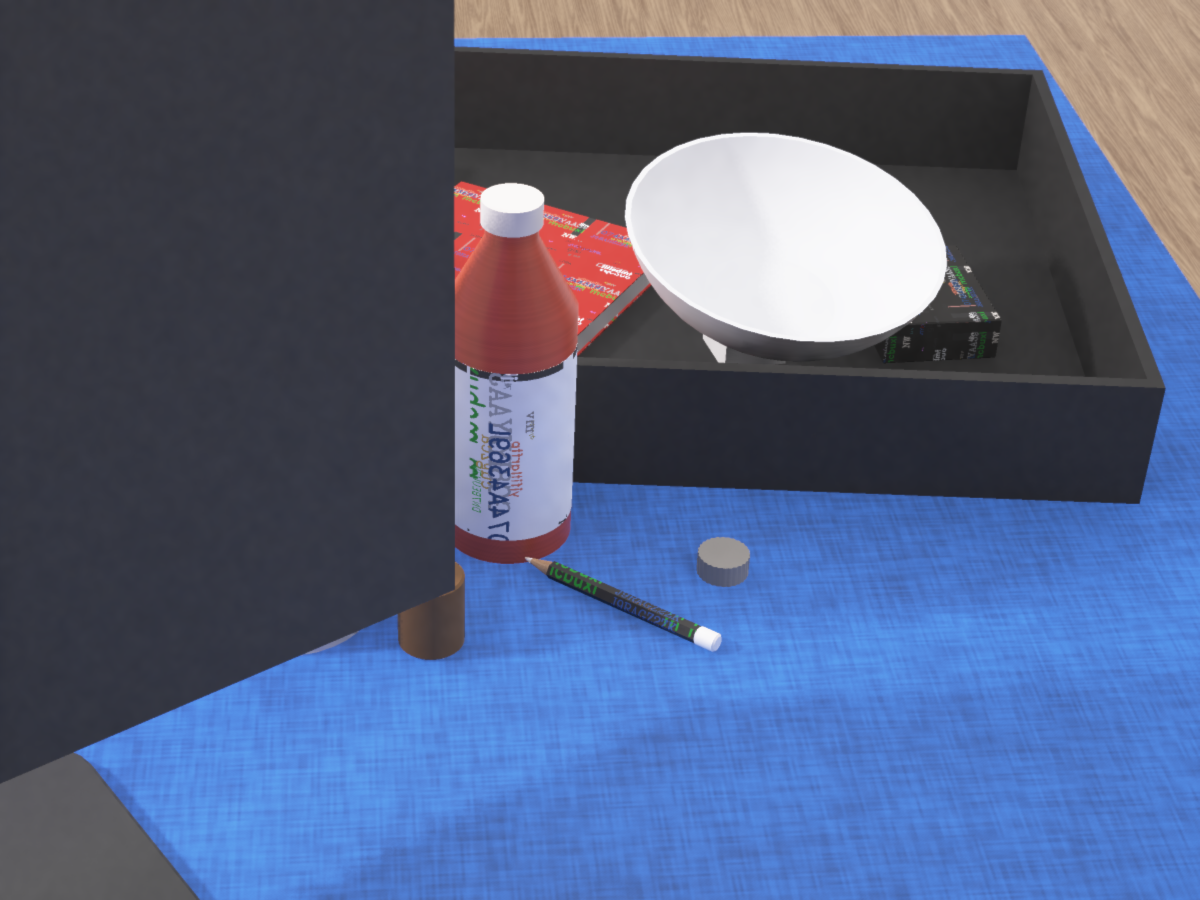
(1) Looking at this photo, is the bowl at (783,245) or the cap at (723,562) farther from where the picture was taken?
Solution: The bowl
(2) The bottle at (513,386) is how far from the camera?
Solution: ~101.4 cm
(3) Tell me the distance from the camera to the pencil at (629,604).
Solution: ~103.9 cm
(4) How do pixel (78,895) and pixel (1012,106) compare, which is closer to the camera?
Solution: Pixel (78,895)
